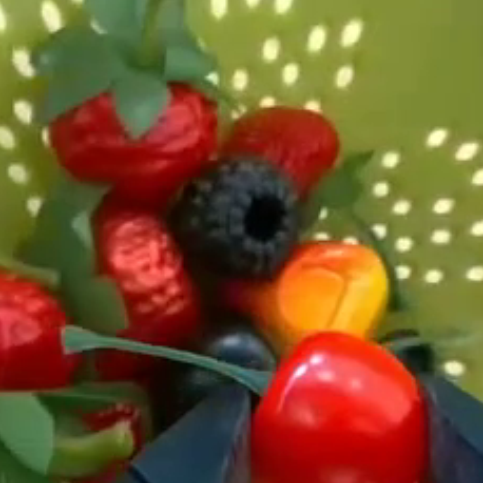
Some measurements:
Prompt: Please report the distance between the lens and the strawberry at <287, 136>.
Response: Approximately 14.3 cm.

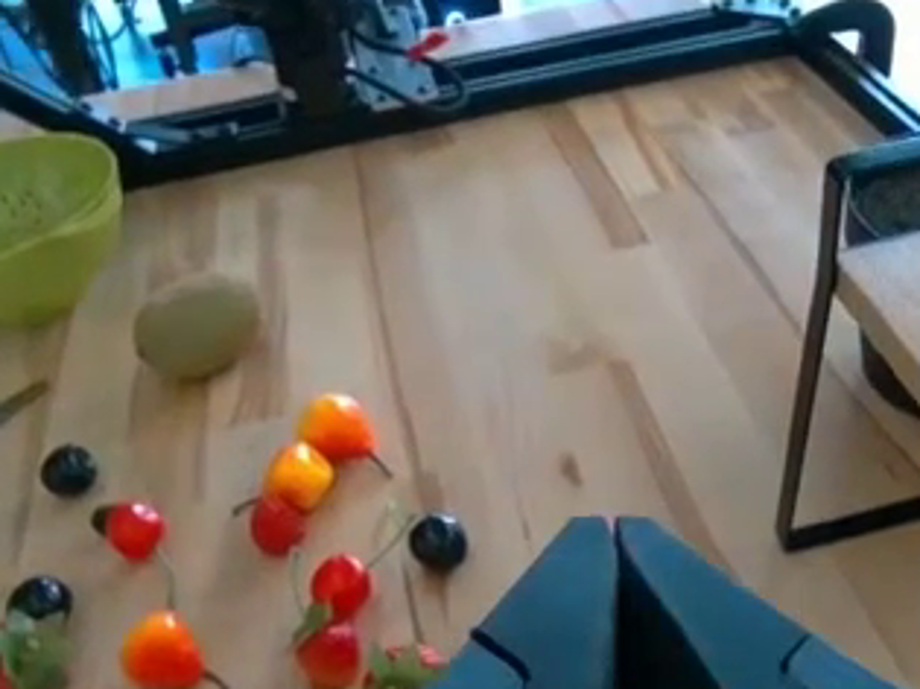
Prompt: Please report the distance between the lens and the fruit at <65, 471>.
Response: Approximately 45.5 cm.

